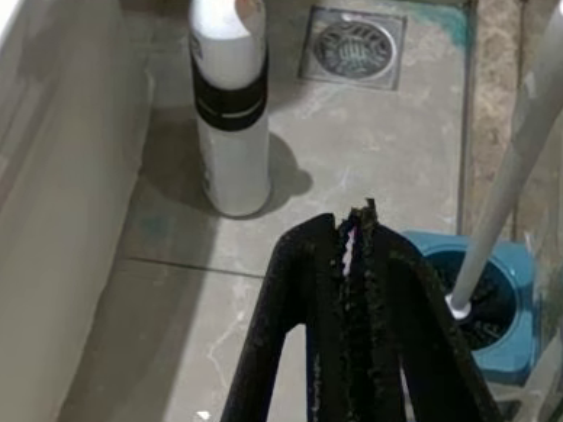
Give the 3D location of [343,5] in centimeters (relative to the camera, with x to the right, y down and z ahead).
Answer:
(5.8, -19.6, 92.3)

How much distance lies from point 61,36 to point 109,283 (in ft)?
1.138

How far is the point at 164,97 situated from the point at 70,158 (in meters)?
0.285

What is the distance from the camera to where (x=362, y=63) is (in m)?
0.880

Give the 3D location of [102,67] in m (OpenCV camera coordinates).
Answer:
(-0.121, -0.095, 0.635)

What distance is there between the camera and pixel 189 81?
0.896 meters

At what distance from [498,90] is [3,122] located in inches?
19.18

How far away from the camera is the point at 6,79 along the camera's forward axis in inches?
16.16

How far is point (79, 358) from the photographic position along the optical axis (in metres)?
0.719

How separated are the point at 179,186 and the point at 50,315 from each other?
21.5 centimetres

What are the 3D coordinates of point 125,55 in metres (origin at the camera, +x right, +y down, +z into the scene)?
(-0.119, -0.117, 0.720)

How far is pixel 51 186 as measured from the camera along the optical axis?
594 mm

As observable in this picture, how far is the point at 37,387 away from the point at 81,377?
0.240 ft

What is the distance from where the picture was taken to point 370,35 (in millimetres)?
900

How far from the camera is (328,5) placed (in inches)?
36.37

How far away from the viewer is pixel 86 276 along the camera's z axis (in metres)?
0.707

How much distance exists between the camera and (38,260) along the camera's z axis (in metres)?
0.616
